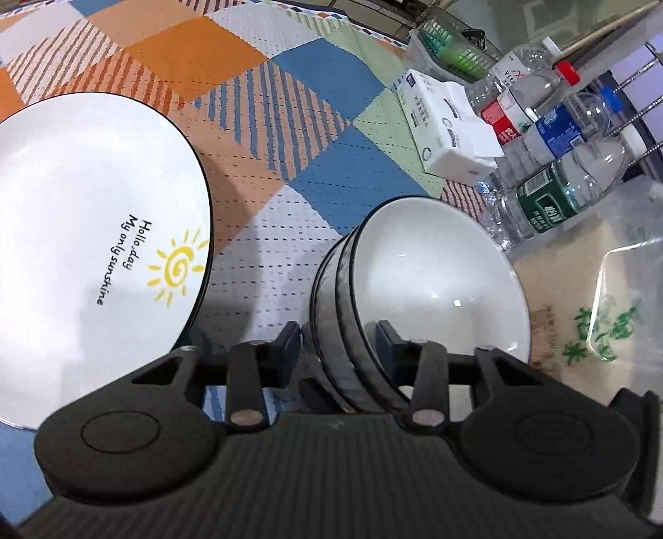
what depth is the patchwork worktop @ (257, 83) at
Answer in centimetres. 27.1
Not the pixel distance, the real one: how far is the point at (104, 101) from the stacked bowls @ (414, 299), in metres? 0.247
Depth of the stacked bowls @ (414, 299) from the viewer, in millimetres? 192
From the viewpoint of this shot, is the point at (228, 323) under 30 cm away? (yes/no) yes
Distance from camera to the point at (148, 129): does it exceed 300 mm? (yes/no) no
